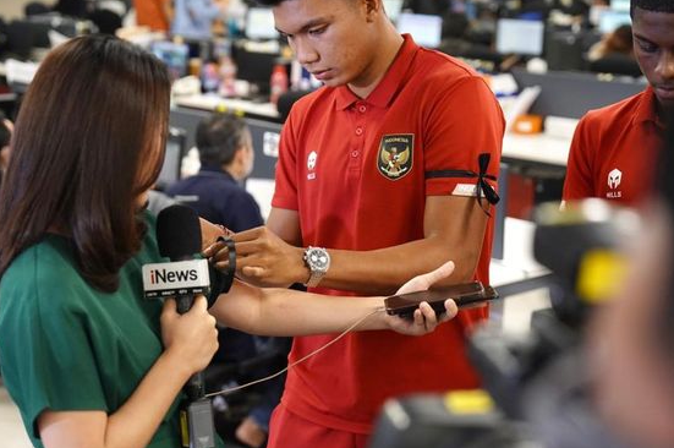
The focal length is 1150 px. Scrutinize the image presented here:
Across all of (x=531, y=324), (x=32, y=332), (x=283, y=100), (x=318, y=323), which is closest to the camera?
(x=531, y=324)

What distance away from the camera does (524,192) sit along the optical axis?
5.98m

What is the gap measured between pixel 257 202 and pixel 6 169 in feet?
9.41

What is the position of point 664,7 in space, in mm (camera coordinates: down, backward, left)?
(-316, -1685, -480)

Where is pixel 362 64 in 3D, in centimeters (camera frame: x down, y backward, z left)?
(-26, -190, -4)

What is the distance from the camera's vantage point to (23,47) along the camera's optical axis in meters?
8.96

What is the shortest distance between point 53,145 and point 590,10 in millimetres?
13989

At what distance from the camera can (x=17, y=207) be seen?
1.46 m

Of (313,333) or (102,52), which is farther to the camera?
(313,333)

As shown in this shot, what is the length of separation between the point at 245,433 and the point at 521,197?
2.47 meters

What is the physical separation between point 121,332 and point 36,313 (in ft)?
0.42

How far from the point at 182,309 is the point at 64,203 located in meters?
0.22

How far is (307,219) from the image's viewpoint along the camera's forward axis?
6.51 feet

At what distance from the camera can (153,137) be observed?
57.9 inches

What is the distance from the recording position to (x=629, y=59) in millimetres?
6872

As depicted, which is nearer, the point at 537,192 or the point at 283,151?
the point at 283,151

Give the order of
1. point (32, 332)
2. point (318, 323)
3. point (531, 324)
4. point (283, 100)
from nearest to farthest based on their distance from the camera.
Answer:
point (531, 324) < point (32, 332) < point (318, 323) < point (283, 100)

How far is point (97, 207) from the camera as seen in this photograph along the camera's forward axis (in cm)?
144

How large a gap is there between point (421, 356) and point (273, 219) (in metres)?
0.39

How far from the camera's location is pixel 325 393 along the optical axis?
191 centimetres

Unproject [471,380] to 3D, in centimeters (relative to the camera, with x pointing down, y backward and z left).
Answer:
(25, -182, -21)

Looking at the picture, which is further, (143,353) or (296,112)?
(296,112)

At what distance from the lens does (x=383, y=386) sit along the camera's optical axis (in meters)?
1.87
